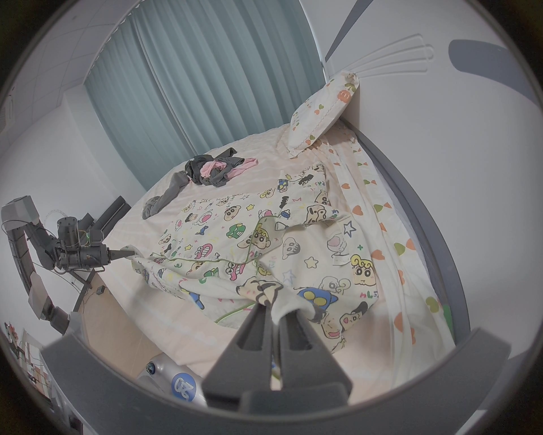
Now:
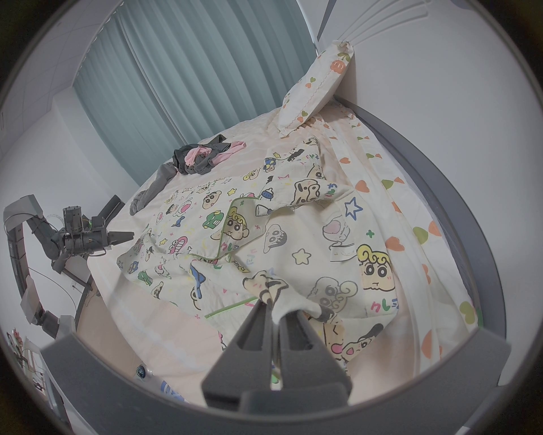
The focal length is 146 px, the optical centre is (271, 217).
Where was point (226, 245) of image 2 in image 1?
[253, 252]
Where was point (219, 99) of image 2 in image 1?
[228, 111]
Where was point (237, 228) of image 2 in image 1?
[261, 239]
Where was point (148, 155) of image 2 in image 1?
[156, 159]
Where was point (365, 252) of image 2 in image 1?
[356, 260]
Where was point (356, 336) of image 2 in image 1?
[350, 311]
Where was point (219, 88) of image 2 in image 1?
[229, 100]
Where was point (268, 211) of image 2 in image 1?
[285, 227]
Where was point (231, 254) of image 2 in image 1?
[256, 259]
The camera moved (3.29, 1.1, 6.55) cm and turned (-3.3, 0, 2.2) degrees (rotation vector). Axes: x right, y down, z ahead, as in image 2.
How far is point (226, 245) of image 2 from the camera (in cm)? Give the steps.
Match in image 1: (253, 252)
Lens distortion: small
With the camera's turn undone = (253, 252) rotated by (3.3, 0, -2.2) degrees = (254, 244)
Shift in x = 254 − 226 = 28 px
Pixels from centre = 254 − 271 = -17 px
Depth = (focal length × move right − pixels from centre × move ahead) / shift = (146 × 3.29 − (-17) × 6.55) / 28 = (480.34 − (-111.35)) / 28 = 591.69 / 28 = 21.1 cm
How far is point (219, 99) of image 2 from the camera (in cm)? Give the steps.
Match in image 1: (228, 111)
Lens distortion: too large to triangulate
Estimated depth ≈ 119.0 cm
